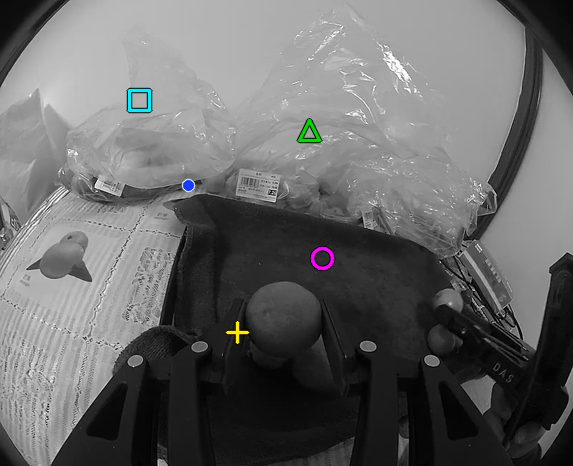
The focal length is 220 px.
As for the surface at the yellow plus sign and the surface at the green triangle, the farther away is the surface at the green triangle.
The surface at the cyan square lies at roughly fourteen centimetres from the camera.
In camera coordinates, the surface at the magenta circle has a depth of twenty-four centimetres.
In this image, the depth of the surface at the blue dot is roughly twenty-eight centimetres.
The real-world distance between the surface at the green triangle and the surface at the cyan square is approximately eighteen centimetres.
